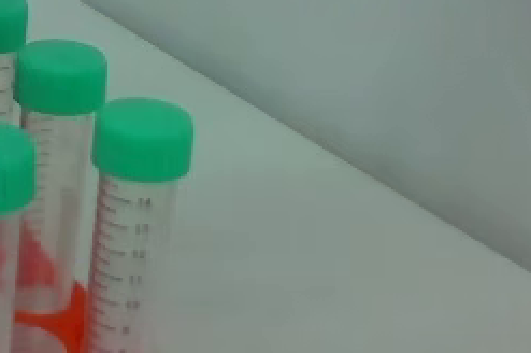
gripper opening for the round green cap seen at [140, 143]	0.019 m.
